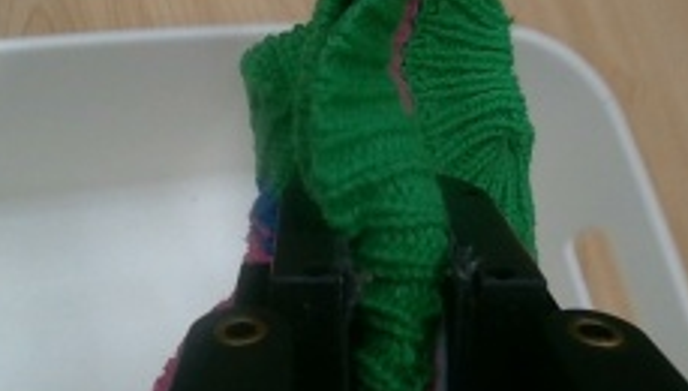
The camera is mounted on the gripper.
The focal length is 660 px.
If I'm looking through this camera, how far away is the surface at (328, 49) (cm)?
Roughly 9.0 cm from the viewpoint.
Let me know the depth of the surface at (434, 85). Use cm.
10.6 cm from the camera.
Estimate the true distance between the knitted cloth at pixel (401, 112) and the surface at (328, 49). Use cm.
About 1.4 cm, straight-line.
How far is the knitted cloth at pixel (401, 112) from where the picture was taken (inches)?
That's 3.8 in.
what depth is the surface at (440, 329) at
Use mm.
Roughly 86 mm from the viewpoint.
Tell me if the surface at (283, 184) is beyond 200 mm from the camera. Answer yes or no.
No.
